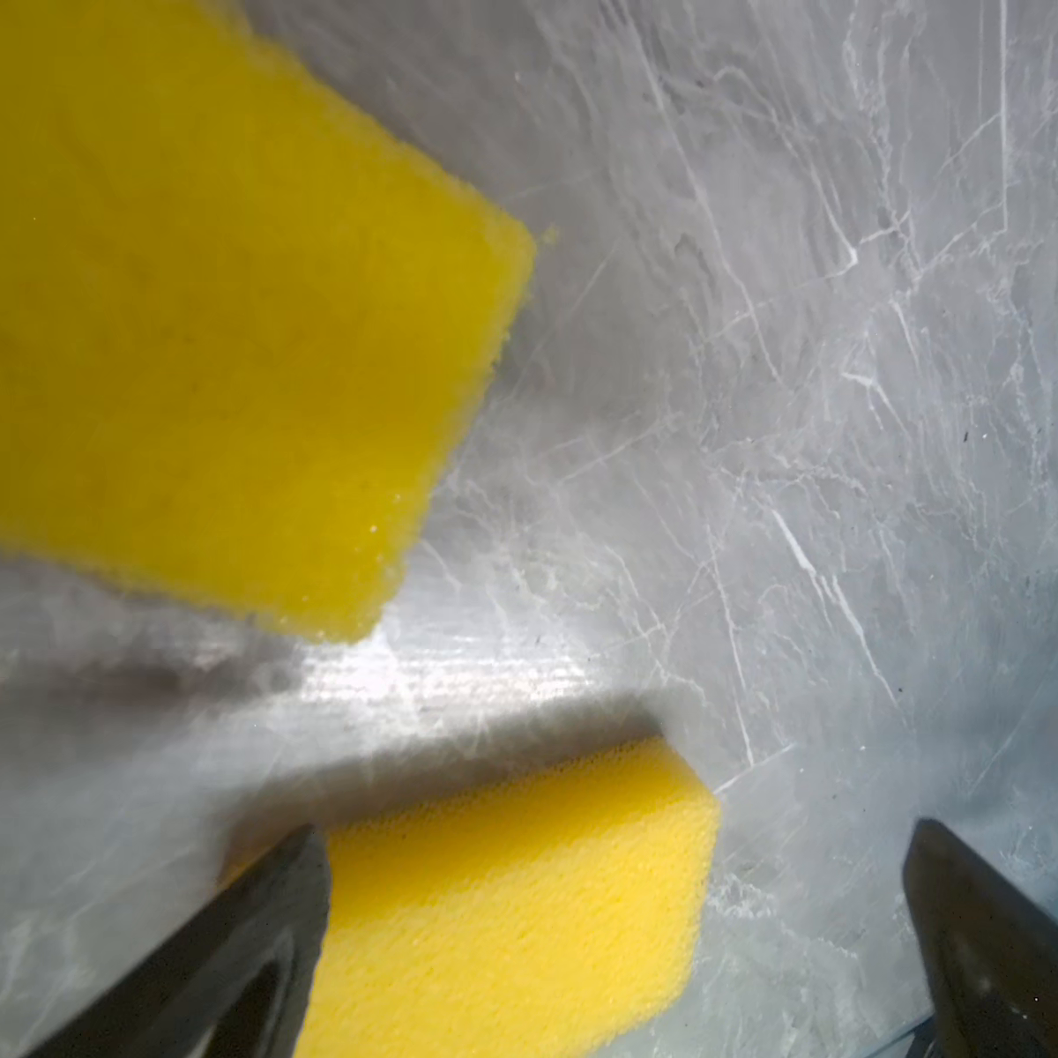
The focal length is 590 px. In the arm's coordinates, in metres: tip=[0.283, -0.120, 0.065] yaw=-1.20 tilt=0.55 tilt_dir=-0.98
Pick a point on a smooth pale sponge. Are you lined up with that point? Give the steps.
Smooth pale sponge: at (513, 912)
Spot straight below the gripper: (491, 677)
Offset right in the image ≈ -0.007 m (as if seen from straight overhead; perspective puts the point's pixel right of the landing spot)
Offset up in the image ≈ -0.040 m
Image right, in the arm's axes = (cos(yaw), sin(yaw)) = (cos(-1.20), sin(-1.20)) = (0.362, -0.932)
Image up, in the arm's axes = (-sin(yaw), cos(yaw)) = (0.932, 0.362)
Move = offset right × image right + offset up × image up = -0.007 × (0.362, -0.932) + (-0.040) × (0.932, 0.362) = (-0.040, -0.008) m
New position = tip + move = (0.283, -0.120) + (-0.040, -0.008) = (0.243, -0.128) m
Length of the move = √((-0.040)² + (-0.008)²) = 0.041 m
Lined up (within 0.02 m)? 0.041 ≥ 0.02, so no
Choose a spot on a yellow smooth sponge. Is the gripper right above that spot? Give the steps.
Yellow smooth sponge: at (155, 306)
Spot straight below the gripper: (491, 677)
Offset right in the image ≈ -0.045 m
Offset up in the image ≈ 0.078 m
Image right, in the arm's axes = (cos(yaw), sin(yaw)) = (cos(-1.20), sin(-1.20)) = (0.362, -0.932)
Image up, in the arm's axes = (-sin(yaw), cos(yaw)) = (0.932, 0.362)
Move = offset right × image right + offset up × image up = -0.045 × (0.362, -0.932) + 0.078 × (0.932, 0.362) = (0.056, 0.070) m
New position = tip + move = (0.283, -0.120) + (0.056, 0.070) = (0.339, -0.050) m
Length of the move = √(0.056² + 0.070²) = 0.090 m
Lined up (within 0.02 m)? 0.090 ≥ 0.02, so no
